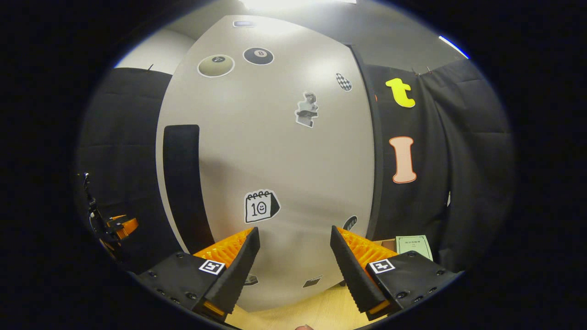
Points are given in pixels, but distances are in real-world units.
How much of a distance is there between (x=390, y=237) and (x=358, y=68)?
2.850 ft

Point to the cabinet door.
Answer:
[275,137]

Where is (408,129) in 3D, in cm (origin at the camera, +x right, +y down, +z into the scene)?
(63.8, -24.9, 60.5)

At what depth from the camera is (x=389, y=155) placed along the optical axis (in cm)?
63.8

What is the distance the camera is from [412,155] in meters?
0.593

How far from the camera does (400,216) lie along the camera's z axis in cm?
58.9

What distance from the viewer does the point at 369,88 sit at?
261mm

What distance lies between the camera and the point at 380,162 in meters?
0.279

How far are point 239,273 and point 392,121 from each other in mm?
894

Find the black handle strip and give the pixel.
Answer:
[181,183]

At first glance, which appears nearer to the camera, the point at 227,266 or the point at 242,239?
the point at 227,266

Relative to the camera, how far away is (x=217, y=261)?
0.072m

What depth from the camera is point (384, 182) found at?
0.637m

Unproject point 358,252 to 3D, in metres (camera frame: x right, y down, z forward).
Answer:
(0.049, 0.073, 0.088)

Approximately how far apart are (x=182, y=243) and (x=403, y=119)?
983 mm

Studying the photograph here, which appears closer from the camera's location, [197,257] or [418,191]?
[197,257]

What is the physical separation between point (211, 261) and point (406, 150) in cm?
86.6

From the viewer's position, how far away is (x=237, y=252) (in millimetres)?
91

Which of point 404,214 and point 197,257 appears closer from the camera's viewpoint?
point 197,257
